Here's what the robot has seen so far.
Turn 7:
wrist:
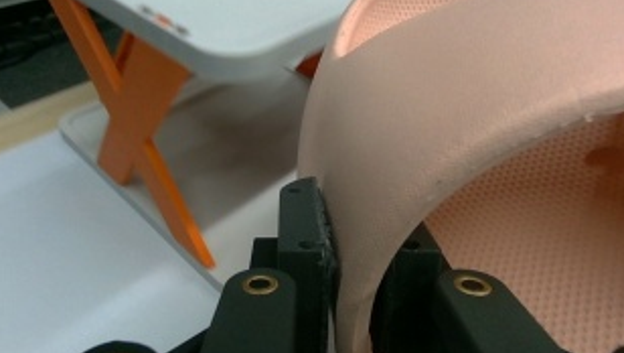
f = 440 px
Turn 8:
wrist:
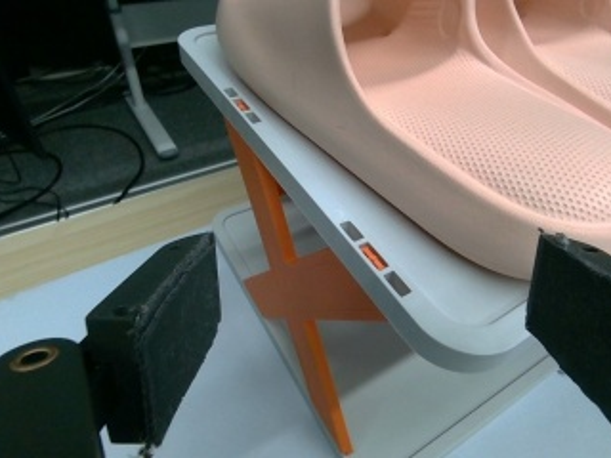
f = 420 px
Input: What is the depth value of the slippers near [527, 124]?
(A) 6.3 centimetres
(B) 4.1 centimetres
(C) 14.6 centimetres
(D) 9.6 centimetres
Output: C
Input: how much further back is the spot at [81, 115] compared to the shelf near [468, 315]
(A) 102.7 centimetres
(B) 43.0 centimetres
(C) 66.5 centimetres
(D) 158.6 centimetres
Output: D
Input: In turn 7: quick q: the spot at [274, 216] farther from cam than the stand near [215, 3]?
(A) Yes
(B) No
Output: A
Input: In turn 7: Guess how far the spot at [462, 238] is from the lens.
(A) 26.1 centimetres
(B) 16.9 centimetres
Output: B
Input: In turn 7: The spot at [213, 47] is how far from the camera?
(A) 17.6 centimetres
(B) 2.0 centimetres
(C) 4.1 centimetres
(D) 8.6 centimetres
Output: A
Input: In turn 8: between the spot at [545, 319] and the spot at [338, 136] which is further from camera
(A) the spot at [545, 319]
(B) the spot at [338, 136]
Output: B
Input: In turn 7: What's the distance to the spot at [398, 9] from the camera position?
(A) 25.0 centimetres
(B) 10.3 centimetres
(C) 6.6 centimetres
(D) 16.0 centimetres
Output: D
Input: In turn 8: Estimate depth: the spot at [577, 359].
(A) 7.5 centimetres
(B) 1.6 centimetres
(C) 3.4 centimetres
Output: A
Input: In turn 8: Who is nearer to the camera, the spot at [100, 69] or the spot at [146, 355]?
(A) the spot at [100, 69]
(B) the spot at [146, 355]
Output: B
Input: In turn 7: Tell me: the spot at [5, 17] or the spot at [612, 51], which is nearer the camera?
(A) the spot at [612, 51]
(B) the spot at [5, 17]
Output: A
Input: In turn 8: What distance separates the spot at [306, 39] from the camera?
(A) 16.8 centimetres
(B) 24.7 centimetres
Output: A
